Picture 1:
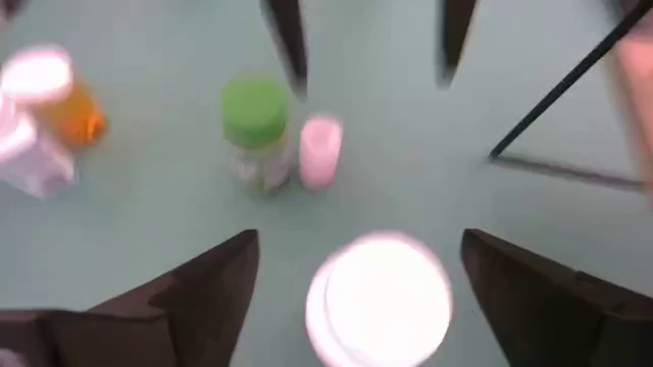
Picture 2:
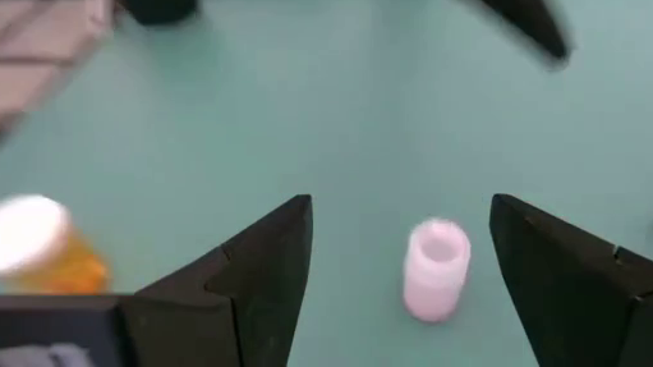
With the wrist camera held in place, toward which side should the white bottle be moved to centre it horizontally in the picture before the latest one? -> right
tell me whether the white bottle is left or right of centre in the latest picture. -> right
